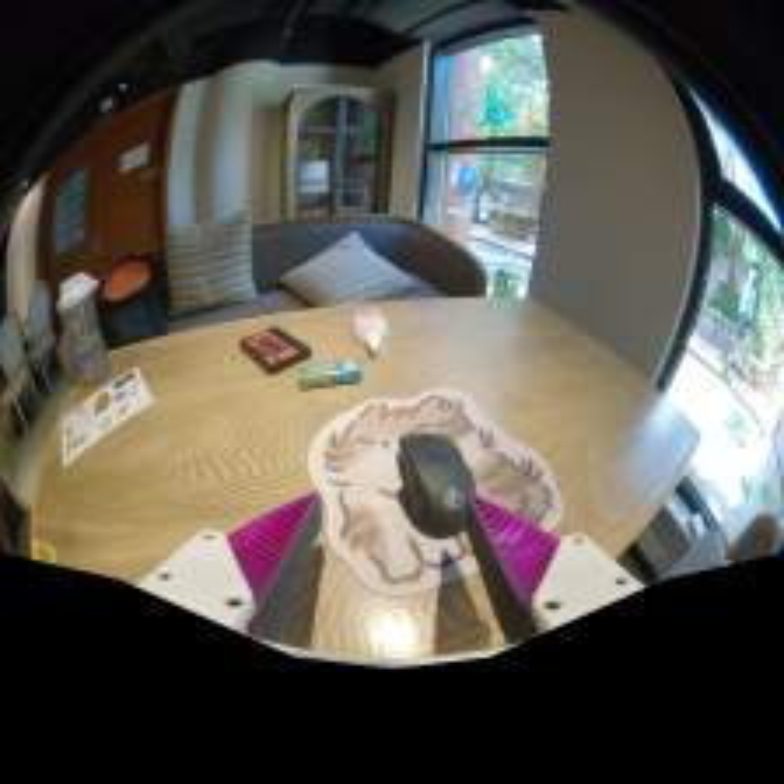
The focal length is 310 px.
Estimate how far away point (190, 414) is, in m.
0.353
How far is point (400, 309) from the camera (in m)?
0.663
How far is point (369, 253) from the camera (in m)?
1.335
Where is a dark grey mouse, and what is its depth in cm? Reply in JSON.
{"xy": [435, 481], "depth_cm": 25.7}
